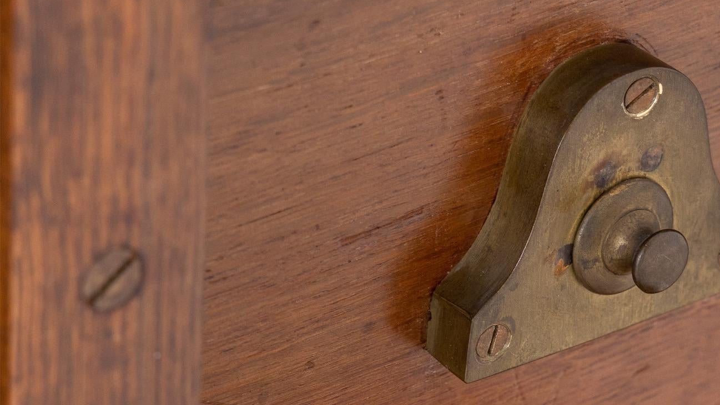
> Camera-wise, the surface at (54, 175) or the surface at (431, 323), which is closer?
surface at (54, 175)
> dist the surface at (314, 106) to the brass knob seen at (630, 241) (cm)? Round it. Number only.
6
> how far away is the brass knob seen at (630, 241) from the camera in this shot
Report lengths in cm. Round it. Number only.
46
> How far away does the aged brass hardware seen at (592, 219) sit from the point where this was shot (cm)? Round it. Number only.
46
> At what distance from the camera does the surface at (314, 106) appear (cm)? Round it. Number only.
43
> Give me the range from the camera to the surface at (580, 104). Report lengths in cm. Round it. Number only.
45
